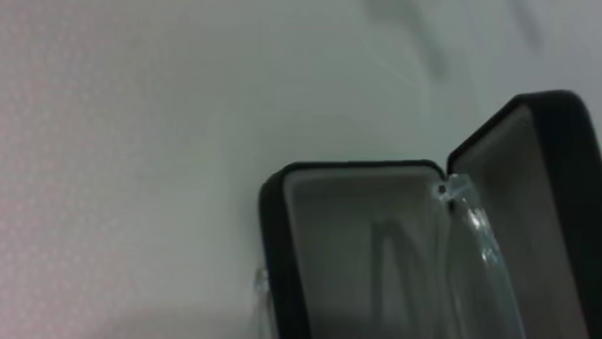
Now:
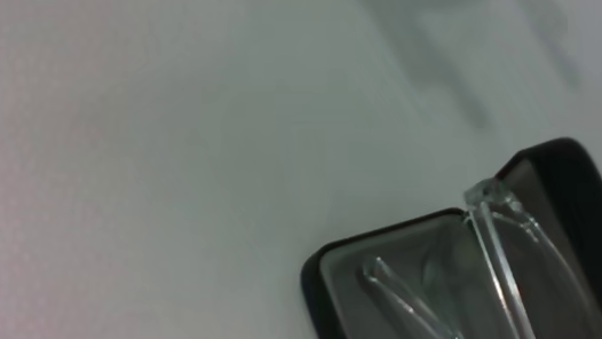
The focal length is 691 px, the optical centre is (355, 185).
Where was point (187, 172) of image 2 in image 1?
[114, 95]
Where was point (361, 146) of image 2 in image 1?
[310, 91]
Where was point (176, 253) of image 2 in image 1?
[95, 184]
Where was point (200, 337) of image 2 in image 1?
[115, 279]
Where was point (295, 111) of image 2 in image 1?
[243, 44]
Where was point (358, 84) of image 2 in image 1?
[313, 24]
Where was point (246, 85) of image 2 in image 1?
[190, 8]
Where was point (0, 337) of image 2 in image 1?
out of view
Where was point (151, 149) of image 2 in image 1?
[75, 64]
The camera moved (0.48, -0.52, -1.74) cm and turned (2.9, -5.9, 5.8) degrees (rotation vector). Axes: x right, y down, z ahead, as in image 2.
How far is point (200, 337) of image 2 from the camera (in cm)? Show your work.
Same point in image 1: (115, 279)
Lens distortion: small
Without the rotation = (115, 279) rotated by (-2.9, 5.9, -5.8) degrees = (203, 331)
Shift in y = 331 − 337 = -6 px, too small to triangulate
Estimated depth ≈ 21.0 cm
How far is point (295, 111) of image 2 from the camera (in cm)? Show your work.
Same point in image 1: (243, 44)
Lens distortion: small
Without the rotation = (243, 44) rotated by (-2.9, 5.9, -5.8) degrees = (304, 90)
Shift in y = 90 − 111 = -21 px
Pixels from centre = 90 − 185 = -95 px
Depth = (focal length × move down − pixels from centre × move ahead) / shift = (691 × (-0.52) − (-95) × (-1.74)) / (-21) = (-359.32 − 165.3) / (-21) = -524.62 / (-21) = 25.0 cm
